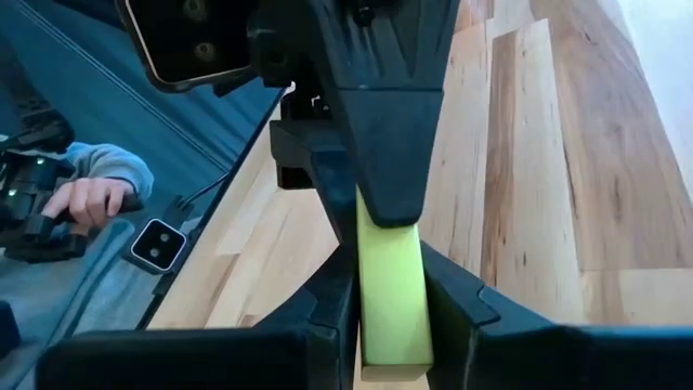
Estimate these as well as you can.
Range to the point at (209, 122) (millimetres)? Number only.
2228
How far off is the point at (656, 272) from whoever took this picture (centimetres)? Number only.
14.0
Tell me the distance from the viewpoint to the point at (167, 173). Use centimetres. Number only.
200.1
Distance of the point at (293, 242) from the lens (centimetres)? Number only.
28.9
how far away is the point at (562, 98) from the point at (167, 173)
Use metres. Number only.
2.144
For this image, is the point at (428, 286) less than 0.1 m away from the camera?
yes
